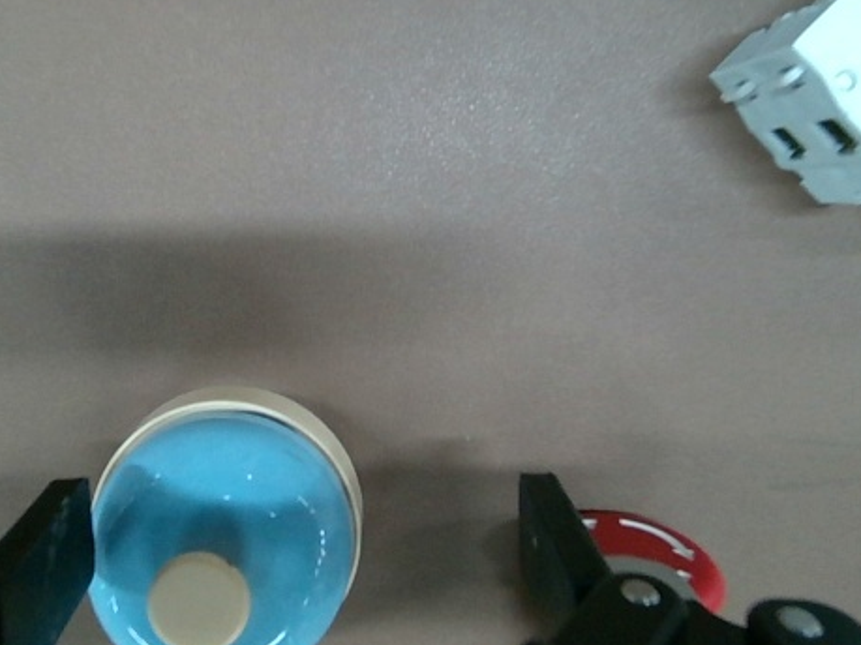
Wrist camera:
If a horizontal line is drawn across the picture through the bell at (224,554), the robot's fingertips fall above it.
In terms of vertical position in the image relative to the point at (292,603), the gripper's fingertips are further up.
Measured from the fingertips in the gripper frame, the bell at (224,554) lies 0.015 metres left, 0.002 metres down and 0.022 metres back.
